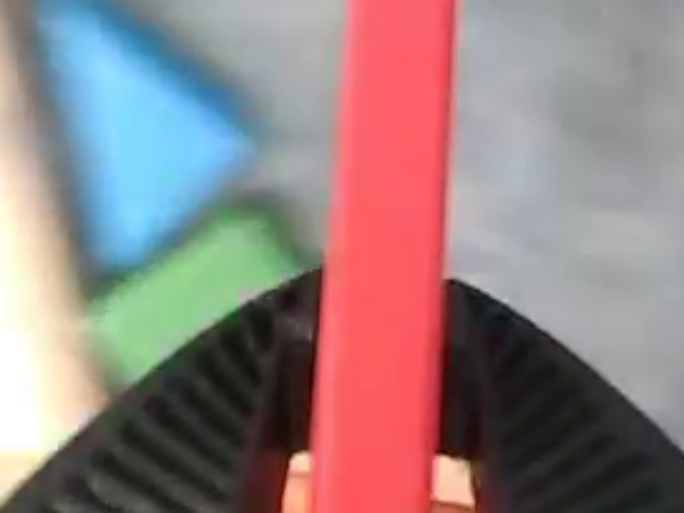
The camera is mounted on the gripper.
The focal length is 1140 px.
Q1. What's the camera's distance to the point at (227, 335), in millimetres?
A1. approximately 112 millimetres

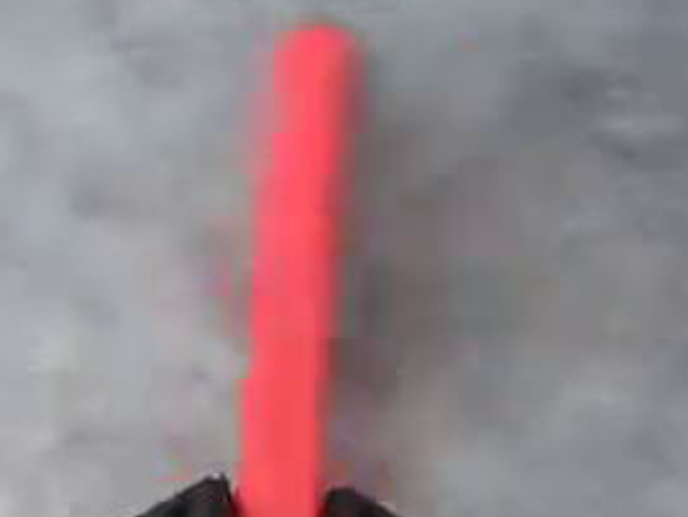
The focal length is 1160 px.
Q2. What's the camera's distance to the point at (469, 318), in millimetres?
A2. approximately 155 millimetres

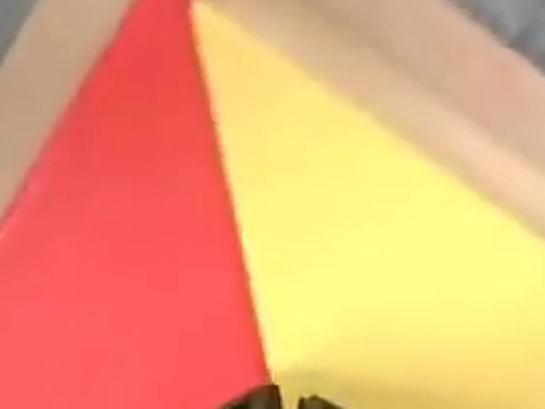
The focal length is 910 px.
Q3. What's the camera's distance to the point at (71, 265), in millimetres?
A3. approximately 124 millimetres

